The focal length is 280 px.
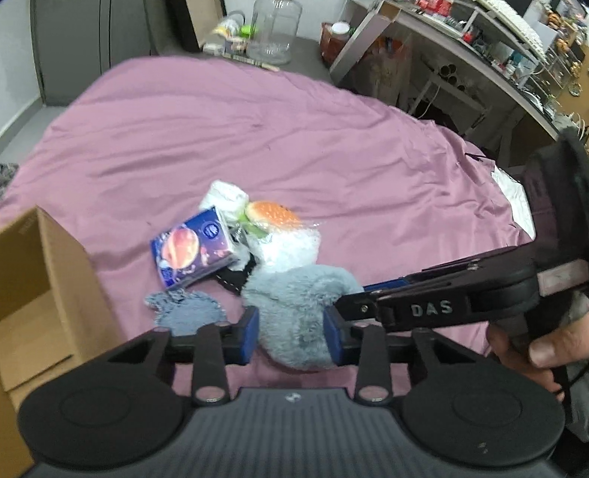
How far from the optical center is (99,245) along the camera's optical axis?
22.1 cm

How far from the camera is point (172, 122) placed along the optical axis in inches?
13.23

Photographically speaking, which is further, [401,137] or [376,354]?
[401,137]

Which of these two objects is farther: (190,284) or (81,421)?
(190,284)

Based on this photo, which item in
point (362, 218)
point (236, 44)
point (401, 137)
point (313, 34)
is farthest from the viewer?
point (313, 34)

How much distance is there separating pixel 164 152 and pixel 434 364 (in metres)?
0.341

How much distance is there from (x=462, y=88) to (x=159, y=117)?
3.238 feet

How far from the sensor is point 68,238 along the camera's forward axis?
0.162m

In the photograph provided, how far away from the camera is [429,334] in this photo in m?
0.088

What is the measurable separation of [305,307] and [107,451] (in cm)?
16.0

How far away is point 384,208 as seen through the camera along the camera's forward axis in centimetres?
34.6

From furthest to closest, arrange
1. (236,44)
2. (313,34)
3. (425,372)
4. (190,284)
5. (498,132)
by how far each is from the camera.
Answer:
(498,132)
(313,34)
(236,44)
(190,284)
(425,372)

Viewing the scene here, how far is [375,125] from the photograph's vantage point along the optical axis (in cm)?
45.5

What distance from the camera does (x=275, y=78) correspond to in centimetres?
46.2

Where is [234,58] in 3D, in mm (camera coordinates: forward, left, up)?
(569, 144, 442)

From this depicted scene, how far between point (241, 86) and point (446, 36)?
45.3 centimetres

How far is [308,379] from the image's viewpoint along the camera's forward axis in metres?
0.212

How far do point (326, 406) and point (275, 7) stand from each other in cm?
72.3

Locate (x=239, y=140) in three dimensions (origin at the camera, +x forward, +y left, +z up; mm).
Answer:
(350, 72, 131)

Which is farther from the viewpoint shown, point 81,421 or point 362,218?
point 362,218

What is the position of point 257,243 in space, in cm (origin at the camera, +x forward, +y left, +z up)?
(23.8, 3.1, -0.3)

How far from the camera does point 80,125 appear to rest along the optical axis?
29.1cm

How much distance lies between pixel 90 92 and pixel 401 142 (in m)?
0.562
